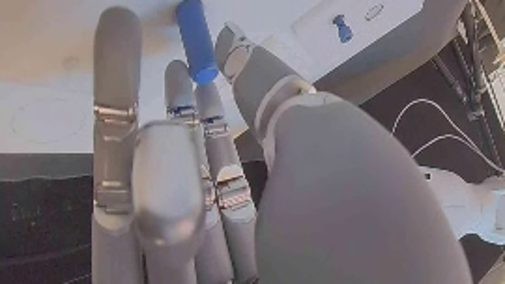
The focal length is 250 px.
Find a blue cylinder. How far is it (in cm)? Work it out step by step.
Location: (191, 21)
Edges: (187, 1), (207, 82)
Apparent size = √((207 - 187)² + (82 - 1)²) = 83 px
Physical size ≈ 4.4 cm
Depth = focal length · physical size / apparent size = 250 · 4.4 / 83 = 13.3 cm
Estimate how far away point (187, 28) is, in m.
0.130
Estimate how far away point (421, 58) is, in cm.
58.0
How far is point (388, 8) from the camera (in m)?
0.263
